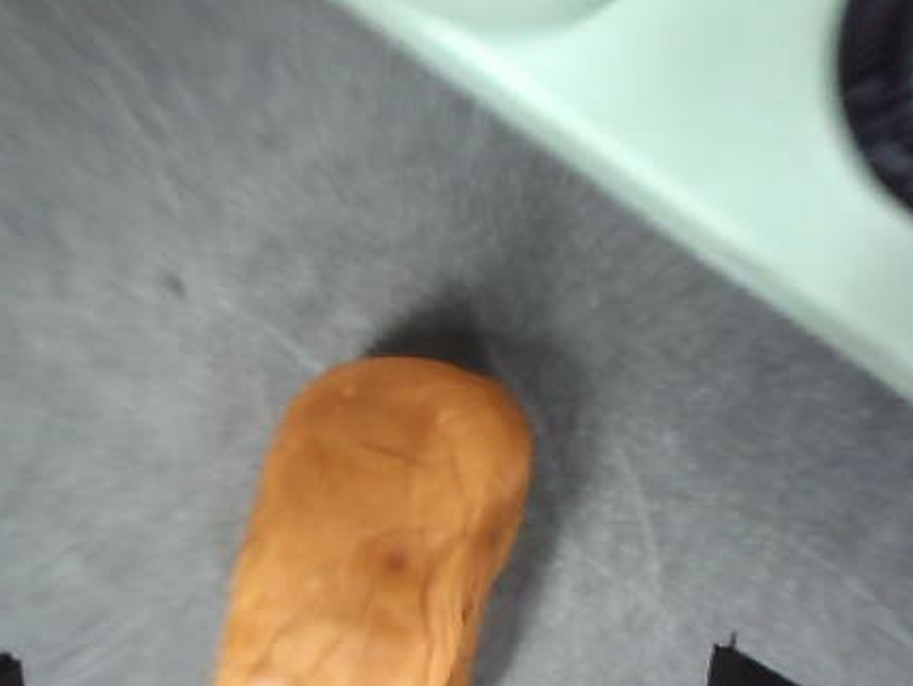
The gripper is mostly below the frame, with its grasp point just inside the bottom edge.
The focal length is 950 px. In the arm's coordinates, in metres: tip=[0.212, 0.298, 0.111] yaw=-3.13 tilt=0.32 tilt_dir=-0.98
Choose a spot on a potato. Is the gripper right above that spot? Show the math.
Potato: at (374, 587)
Where the gripper would land: (411, 603)
Error right in the image ~ -0.006 m
Error up in the image ~ 0.002 m
Image right, in the arm's axes = (cos(yaw), sin(yaw)) = (cos(-3.13), sin(-3.13)) = (-1.000, -0.012)
Image up, in the arm's axes = (-sin(yaw), cos(yaw)) = (0.012, -1.000)
Move = error right * image right + error up * image up = -0.006 * (-1.000, -0.012) + 0.002 * (0.012, -1.000) = (0.006, -0.002) m
Target = tip + move = (0.212, 0.298) + (0.006, -0.002) = (0.218, 0.296) m
Length of the move = sqrt(0.006**2 + (-0.002)**2) = 0.006 m
Lined up (within 0.02 m)? 0.006 < 0.02, so yes
